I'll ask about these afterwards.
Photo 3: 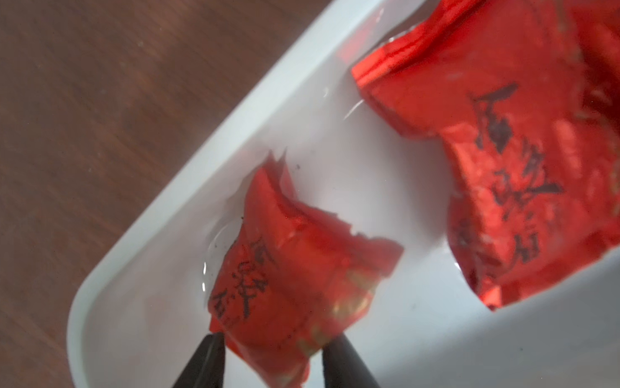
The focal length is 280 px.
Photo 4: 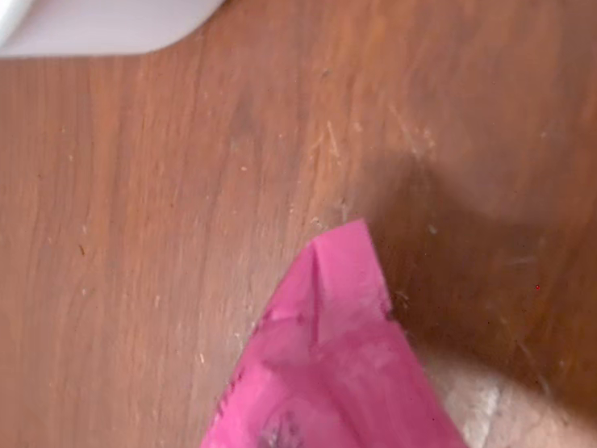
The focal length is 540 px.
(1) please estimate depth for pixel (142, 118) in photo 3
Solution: Pixel (142, 118) in photo 3 sits about 13.1 centimetres away.
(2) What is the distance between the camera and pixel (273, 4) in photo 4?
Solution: 12.7 centimetres.
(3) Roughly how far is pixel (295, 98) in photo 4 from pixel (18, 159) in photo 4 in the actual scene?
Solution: Roughly 11.3 centimetres.
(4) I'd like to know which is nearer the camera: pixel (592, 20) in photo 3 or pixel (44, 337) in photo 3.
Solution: Closer: pixel (592, 20) in photo 3
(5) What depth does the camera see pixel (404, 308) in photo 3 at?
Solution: Approximately 14.1 centimetres.
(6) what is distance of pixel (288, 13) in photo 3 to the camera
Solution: It's 10.9 centimetres away.
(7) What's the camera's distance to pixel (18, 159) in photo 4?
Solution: About 19.1 centimetres.
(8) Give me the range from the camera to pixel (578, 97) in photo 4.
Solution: The camera is 9.7 centimetres from pixel (578, 97) in photo 4.
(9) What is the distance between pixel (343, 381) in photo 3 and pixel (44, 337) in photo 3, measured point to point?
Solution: 25.1 centimetres or so.
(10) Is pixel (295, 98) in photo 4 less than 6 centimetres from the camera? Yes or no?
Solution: no
